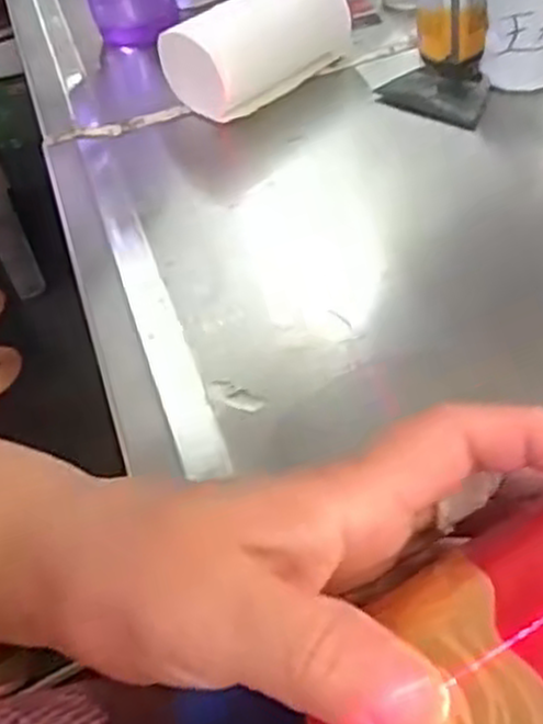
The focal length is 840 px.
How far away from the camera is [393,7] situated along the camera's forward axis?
2.224ft

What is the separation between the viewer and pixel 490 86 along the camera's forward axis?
57.3cm

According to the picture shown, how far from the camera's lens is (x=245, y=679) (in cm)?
20.0

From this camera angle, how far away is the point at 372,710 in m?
0.192

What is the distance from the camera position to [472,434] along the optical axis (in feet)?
0.736

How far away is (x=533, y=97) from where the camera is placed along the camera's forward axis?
1.852 ft

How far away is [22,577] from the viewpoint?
9.19 inches

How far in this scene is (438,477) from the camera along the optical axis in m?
0.225

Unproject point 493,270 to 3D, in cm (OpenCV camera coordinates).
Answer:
(18.7, -7.8, 68.2)

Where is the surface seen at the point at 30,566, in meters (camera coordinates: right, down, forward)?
(-0.060, 0.050, 0.233)

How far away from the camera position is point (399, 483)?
0.222 metres
